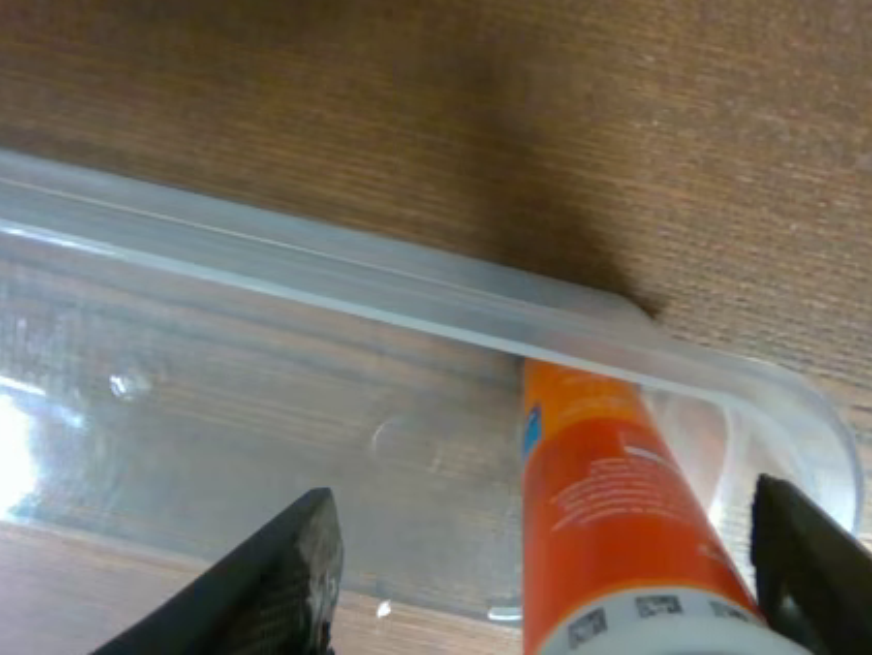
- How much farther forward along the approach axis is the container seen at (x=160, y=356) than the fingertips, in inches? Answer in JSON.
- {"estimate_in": 4}
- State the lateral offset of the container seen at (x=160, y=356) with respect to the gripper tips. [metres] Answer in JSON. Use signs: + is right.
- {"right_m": -0.11}
